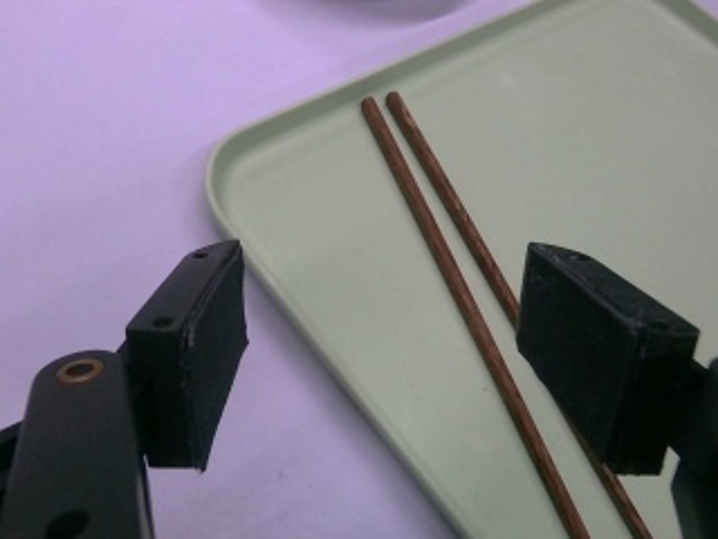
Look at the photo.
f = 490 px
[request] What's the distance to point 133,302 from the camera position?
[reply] Around 17.0 centimeters.
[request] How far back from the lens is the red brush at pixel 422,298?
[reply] I can't answer that: there isn't a red brush in the photo.
